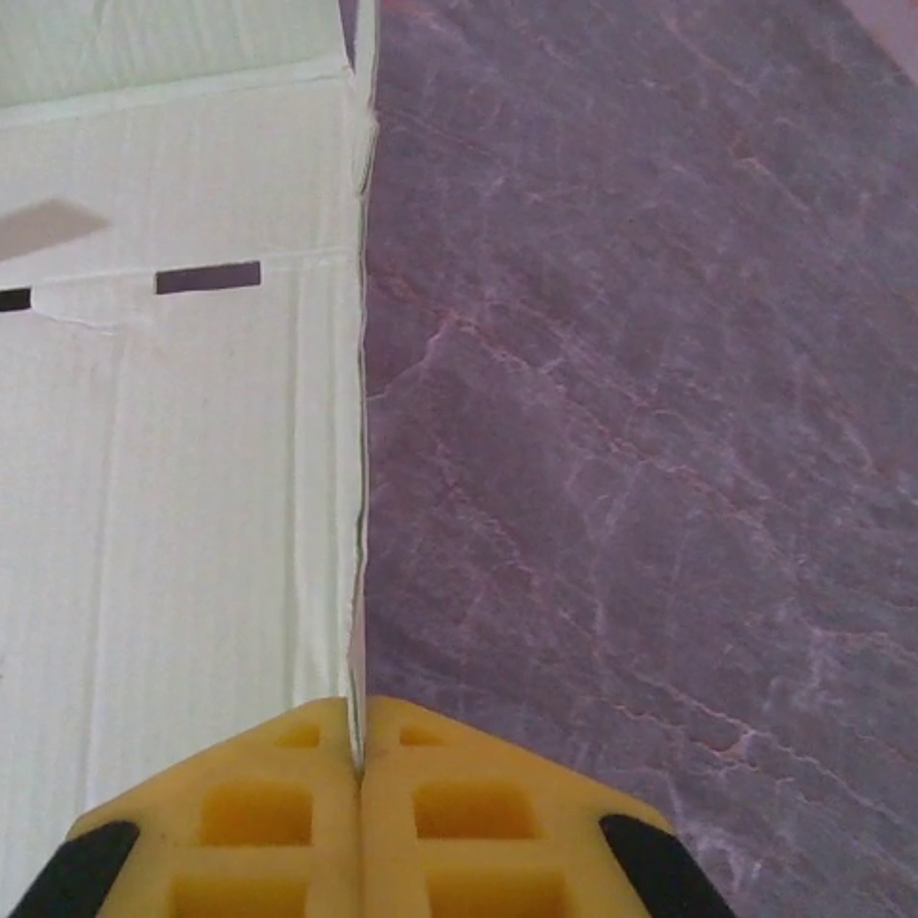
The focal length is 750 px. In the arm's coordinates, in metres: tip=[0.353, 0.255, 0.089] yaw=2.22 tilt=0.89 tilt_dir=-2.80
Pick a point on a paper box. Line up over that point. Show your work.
Paper box: at (88, 544)
Going straight down, the gripper lands at: (243, 739)
Error right in the picture ≈ -0.035 m
Error up in the picture ≈ 0.032 m
Picture right, in the arm's axes = (cos(yaw), sin(yaw)) = (cos(2.22), sin(2.22)) = (-0.605, 0.797)
Picture up, in the arm's axes = (-sin(yaw), cos(yaw)) = (-0.797, -0.605)
Move = error right · picture right + error up · picture up = -0.035 · (-0.605, 0.797) + 0.032 · (-0.797, -0.605) = (-0.004, -0.047) m
Target = tip + move = (0.353, 0.255) + (-0.004, -0.047) = (0.349, 0.208) m
Distance to move = √((-0.004)² + (-0.047)²) = 0.047 m
Lined up before moving (within 0.02 m)? 0.047 ≥ 0.02, so no
